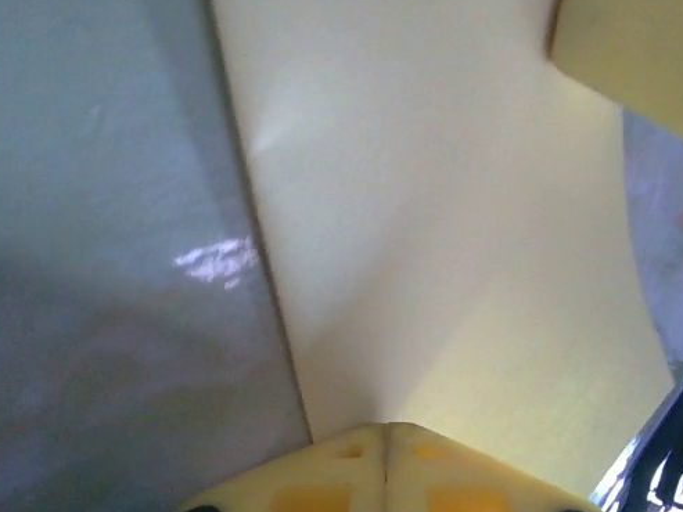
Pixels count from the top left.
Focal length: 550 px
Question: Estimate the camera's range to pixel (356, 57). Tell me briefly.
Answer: About 6.5 cm.

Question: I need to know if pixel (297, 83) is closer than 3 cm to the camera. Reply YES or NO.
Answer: NO.

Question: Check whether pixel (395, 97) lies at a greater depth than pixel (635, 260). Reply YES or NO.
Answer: NO.

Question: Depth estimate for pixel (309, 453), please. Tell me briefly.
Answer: 8.0 cm from the camera.

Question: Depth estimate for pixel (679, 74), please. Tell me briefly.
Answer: Depth: 7.7 cm.

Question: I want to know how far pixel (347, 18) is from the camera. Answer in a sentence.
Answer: Pixel (347, 18) sits about 6.2 cm away.

